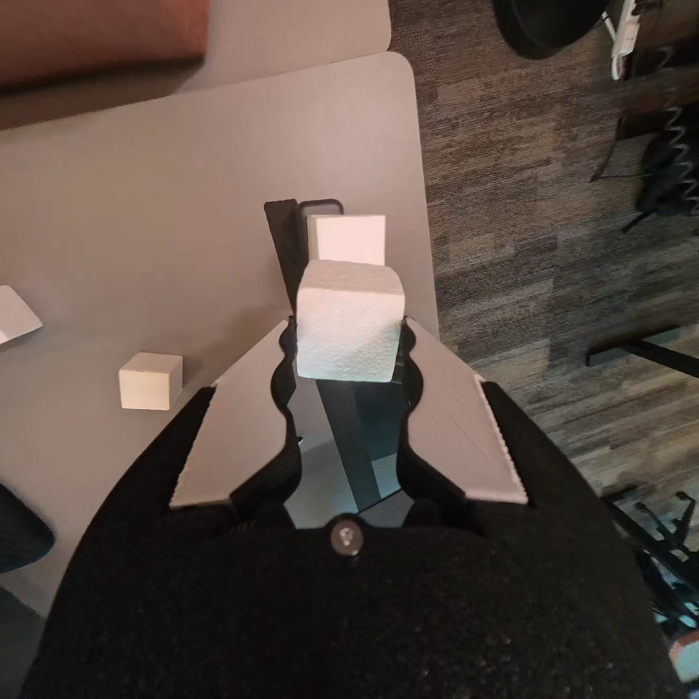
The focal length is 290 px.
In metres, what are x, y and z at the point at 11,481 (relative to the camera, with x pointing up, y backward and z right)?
(-0.177, -0.394, -0.454)

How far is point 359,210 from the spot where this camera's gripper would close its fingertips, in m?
0.247

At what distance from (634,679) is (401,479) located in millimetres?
47

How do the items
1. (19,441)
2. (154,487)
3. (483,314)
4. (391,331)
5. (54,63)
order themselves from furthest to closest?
(483,314), (19,441), (54,63), (391,331), (154,487)

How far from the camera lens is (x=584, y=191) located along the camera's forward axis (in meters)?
1.213

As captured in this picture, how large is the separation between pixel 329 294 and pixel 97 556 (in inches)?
4.14

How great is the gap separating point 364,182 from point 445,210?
939 mm

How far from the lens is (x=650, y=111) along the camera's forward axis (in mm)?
1136

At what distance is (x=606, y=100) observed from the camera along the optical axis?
1.091 m

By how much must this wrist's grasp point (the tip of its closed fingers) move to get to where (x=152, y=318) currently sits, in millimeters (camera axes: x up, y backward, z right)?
(23, -197, -235)

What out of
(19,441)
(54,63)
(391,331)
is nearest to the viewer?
(391,331)

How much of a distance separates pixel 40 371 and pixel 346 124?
1.479 ft

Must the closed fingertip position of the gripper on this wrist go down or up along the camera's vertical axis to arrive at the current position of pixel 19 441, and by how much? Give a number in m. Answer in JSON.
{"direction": "down", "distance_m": 0.131}

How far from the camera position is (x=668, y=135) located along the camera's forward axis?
1.113m

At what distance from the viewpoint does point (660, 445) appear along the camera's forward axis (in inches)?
79.58

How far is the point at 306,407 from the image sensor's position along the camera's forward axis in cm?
44.2

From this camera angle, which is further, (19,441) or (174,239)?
(19,441)

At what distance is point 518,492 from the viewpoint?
6.3cm

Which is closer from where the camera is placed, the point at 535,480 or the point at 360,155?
the point at 535,480

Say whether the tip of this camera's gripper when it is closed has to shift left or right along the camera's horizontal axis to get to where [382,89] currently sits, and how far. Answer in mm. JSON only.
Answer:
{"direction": "right", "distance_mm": 35}

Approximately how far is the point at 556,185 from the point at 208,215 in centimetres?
140.5

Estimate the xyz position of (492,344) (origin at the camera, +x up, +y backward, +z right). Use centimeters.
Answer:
(2.2, -142.7, 69.5)

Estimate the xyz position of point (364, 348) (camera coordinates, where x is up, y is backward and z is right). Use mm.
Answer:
(1, -142, 7)

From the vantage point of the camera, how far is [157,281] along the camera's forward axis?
0.335 metres

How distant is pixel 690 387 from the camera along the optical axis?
6.060 feet

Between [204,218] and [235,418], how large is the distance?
31.6cm
